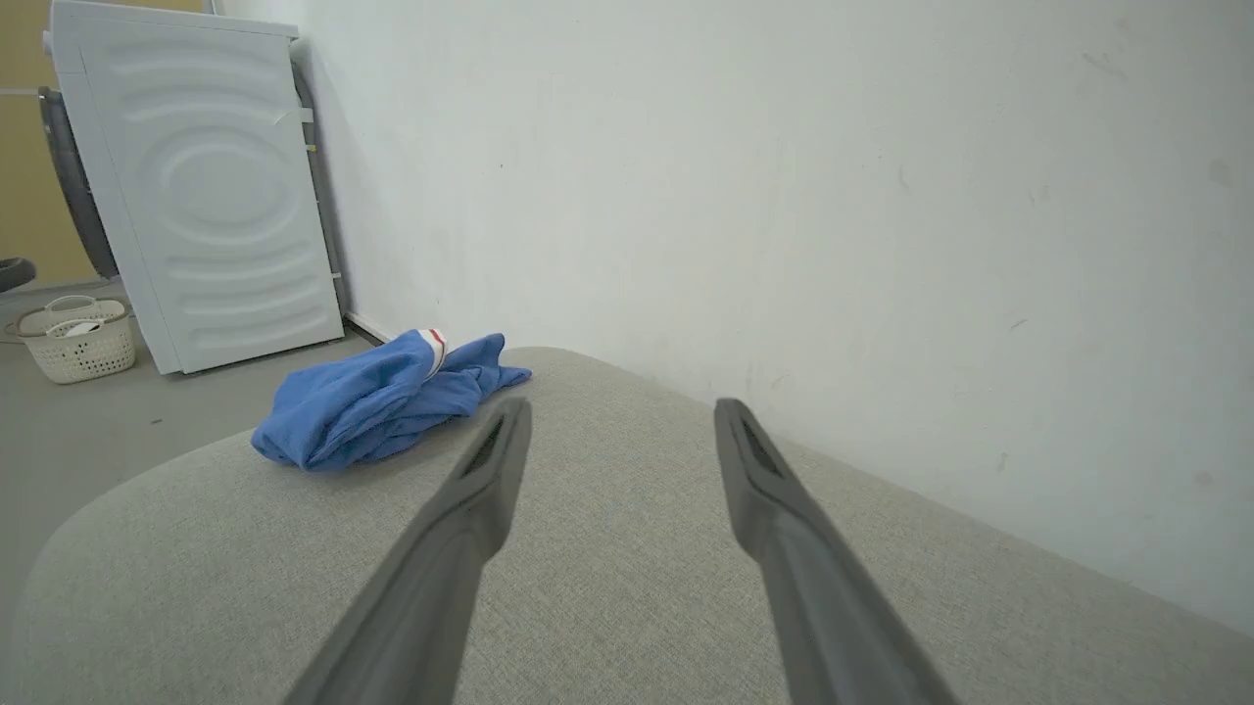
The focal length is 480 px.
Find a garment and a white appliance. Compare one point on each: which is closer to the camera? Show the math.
Garment: pixel (378, 402), depth ~ 34.2 cm
White appliance: pixel (196, 187), depth ~ 118.2 cm
Depths: 34.2 < 118.2
Answer: garment
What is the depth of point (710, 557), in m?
0.279
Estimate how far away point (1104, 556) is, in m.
0.392
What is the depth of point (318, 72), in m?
1.236
